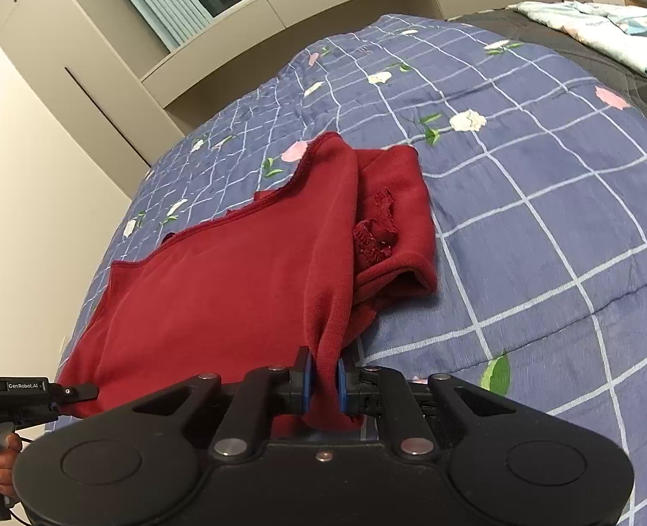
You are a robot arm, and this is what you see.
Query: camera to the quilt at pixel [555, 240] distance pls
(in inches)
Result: Approximately 6.2 inches.
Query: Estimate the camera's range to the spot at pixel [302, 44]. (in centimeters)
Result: Maybe 138.7 centimeters.
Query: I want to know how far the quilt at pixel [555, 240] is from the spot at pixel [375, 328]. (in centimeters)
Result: Somewhere around 12.8 centimeters.
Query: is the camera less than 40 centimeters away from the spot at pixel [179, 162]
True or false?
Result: False.
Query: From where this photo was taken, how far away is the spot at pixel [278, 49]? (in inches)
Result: Maybe 54.8 inches.
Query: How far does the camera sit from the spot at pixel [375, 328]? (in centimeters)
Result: It's roughly 18.5 centimeters from the lens.
